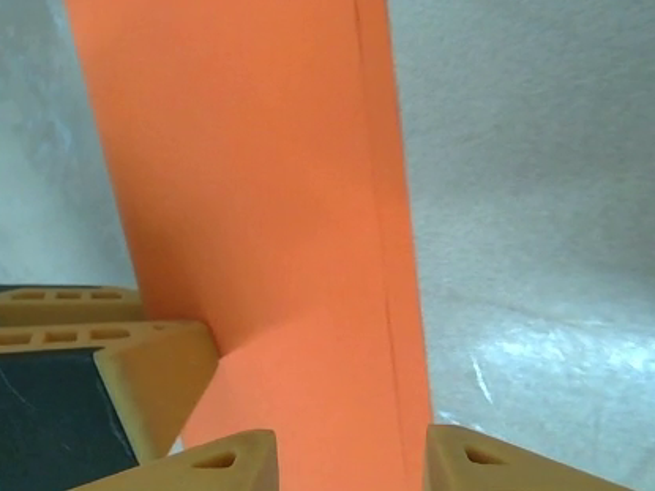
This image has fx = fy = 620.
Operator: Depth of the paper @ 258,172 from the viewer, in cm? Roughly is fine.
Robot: 16 centimeters
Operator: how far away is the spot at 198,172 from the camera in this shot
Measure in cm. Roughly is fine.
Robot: 17 centimeters
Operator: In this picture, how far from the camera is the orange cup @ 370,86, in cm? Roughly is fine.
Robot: I don't see any orange cup in this image.
